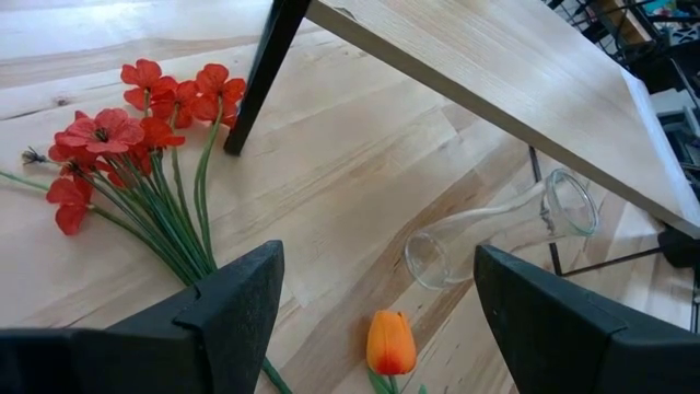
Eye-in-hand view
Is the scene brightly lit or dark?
The scene is brightly lit, with a pale glow on the wooden surface at the upper left.

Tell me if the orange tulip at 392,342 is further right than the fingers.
Yes.

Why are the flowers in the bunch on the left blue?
The flowers in the bunch on the left are red, not blue.

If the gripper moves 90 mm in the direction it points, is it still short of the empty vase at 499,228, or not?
Yes.

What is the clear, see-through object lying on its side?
A glass vase

